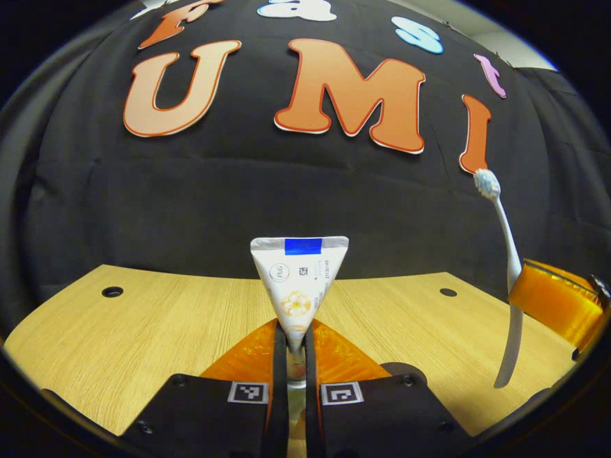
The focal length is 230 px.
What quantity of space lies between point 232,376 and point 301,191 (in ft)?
1.484

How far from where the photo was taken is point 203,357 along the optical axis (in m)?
0.236

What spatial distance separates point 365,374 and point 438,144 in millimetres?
642

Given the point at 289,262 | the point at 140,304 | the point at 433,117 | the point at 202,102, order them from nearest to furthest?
1. the point at 289,262
2. the point at 140,304
3. the point at 202,102
4. the point at 433,117

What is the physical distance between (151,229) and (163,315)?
0.841 ft

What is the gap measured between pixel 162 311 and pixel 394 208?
591 mm

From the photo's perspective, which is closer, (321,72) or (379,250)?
(321,72)

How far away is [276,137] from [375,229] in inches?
13.80

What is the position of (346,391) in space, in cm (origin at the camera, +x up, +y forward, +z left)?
(-6.9, 6.0, -1.7)

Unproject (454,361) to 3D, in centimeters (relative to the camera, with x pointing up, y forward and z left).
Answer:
(-23.9, 23.1, -24.6)

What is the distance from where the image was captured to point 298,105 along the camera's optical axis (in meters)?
0.431

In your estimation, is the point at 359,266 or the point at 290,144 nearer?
the point at 290,144

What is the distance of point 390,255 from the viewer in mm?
577

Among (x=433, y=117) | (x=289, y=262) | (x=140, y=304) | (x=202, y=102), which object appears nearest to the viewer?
(x=289, y=262)

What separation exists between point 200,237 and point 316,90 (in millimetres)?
482

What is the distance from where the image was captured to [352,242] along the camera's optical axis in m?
0.547

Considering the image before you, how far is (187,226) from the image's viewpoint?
0.464 metres

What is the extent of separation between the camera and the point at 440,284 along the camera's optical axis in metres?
0.531

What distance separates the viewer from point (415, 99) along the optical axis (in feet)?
1.497

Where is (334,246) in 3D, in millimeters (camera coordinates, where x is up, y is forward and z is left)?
(-11, 123, -16)

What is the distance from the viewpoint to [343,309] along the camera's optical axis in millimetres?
410

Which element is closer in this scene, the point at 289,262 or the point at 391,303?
the point at 289,262

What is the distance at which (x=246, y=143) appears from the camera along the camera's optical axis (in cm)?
44.1
